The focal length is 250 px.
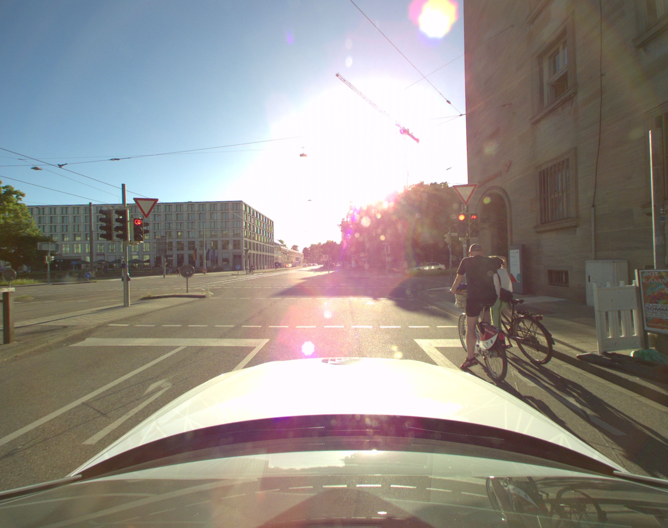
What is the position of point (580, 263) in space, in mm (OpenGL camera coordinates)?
(7543, -33, -7789)

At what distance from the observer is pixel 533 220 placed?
9.66 m

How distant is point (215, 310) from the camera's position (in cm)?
849

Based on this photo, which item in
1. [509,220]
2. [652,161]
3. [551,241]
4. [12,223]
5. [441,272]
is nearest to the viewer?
[652,161]

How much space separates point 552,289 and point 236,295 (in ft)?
43.1

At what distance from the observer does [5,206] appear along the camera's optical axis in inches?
1623

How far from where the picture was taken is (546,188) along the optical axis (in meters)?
9.05

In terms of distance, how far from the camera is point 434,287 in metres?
16.0

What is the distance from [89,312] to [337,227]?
4628 cm

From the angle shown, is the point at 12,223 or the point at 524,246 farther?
the point at 12,223

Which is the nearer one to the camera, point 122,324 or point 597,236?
point 122,324

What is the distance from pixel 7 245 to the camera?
116 ft

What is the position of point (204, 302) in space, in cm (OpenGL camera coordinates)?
(-553, -162, -1027)

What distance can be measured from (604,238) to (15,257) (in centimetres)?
6329

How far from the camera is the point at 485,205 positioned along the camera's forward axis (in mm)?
13277

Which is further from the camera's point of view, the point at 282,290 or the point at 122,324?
the point at 282,290

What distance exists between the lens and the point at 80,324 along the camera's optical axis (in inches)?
257

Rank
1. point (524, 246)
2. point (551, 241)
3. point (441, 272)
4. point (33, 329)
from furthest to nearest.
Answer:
point (441, 272) → point (524, 246) → point (551, 241) → point (33, 329)

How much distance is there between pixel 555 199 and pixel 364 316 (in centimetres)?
805

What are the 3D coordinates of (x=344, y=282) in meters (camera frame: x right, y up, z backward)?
(0.49, -1.60, -19.92)

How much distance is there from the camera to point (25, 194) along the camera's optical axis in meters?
42.4

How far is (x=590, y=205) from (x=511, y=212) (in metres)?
3.43

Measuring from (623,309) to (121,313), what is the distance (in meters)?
12.0
